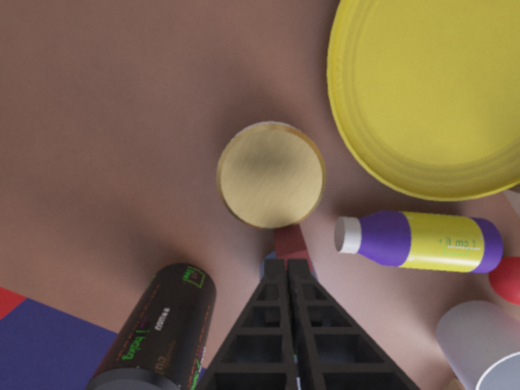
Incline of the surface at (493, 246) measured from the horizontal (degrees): 24
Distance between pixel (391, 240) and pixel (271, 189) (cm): 10
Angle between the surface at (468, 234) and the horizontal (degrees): 44
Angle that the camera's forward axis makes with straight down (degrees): 18
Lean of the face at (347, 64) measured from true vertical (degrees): 73
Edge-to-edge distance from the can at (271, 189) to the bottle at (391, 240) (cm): 3
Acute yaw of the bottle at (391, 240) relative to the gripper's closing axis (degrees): 5
